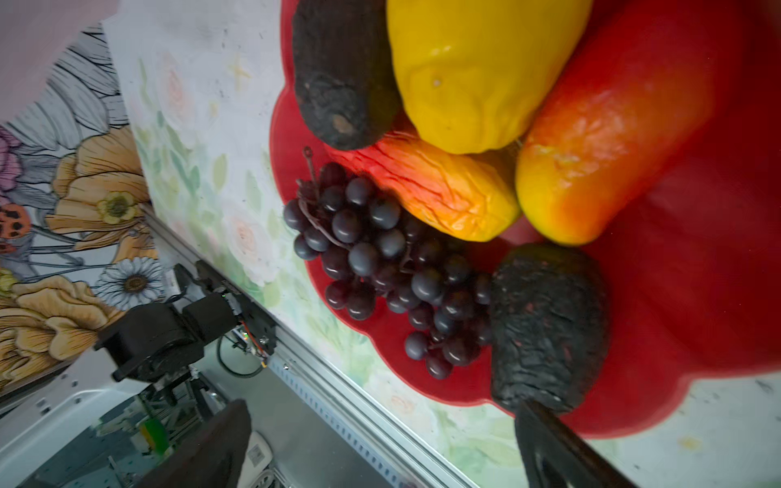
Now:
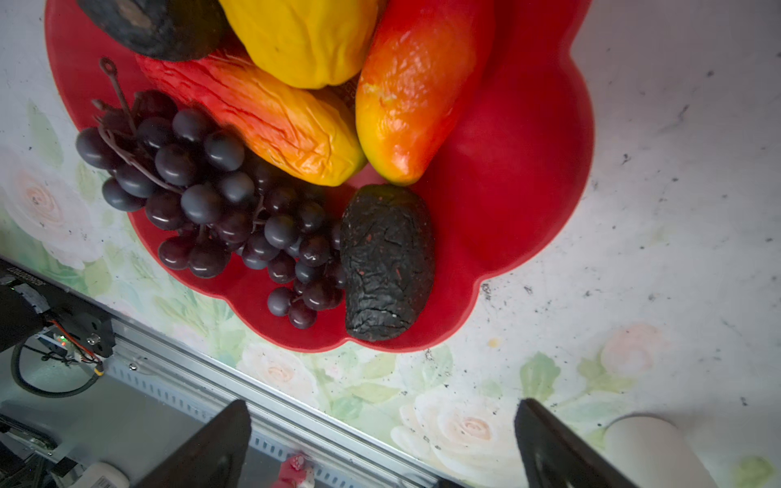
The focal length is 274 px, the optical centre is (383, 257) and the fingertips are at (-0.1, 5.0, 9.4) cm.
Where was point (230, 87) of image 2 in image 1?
[396, 158]
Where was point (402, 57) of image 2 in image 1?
[595, 118]
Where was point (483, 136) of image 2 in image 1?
[697, 187]
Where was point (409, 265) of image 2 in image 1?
[581, 345]
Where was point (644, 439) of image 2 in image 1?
out of view
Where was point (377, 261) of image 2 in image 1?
[540, 335]
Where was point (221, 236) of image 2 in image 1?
[373, 283]
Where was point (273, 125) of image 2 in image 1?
[431, 189]
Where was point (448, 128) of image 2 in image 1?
[646, 184]
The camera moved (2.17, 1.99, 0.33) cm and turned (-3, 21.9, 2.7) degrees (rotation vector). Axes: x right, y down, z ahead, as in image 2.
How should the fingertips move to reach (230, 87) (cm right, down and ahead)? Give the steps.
Same point in image 1: (396, 158)
Lens distortion: small
Corrected for the turn = (396, 158) rotated by (3, -21.9, -2.7) degrees = (281, 137)
Parallax in x = 281 - 230 = 51 px
Pixels from centre = 281 - 383 = -102 px
Depth = (focal length * move right - pixels from centre * move ahead) / parallax = (274 * 2.17 - (-102) * 0.33) / 51 = (594.58 - (-33.66)) / 51 = 628.24 / 51 = 12.3 cm
Right of the camera ~ -6.8 cm
Down from the camera ~ -7.2 cm
Offset = (right, down, depth) - fingertips = (-6.8, -7.2, 12.3) - (-0.1, 5.0, 9.4) = (-6.7, -12.2, 2.9) cm
Between the fingers? no
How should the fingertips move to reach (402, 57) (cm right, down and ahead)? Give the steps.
Same point in image 1: (595, 118)
Lens distortion: small
Corrected for the turn = (595, 118) rotated by (3, -21.9, -2.7) degrees = (458, 120)
Parallax in y = 120 - 57 = 63 px
Pixels from centre = 120 - 257 = -137 px
Depth = (focal length * move down - pixels from centre * move ahead) / parallax = (274 * 1.99 - (-137) * 0.33) / 63 = (545.26 - (-45.21)) / 63 = 590.47 / 63 = 9.4 cm
Right of the camera ~ 0.7 cm
Down from the camera ~ -6.4 cm
Offset = (right, down, depth) - fingertips = (0.7, -6.4, 9.4) - (-0.1, 5.0, 9.4) = (0.8, -11.4, 0.0) cm
Between the fingers? no
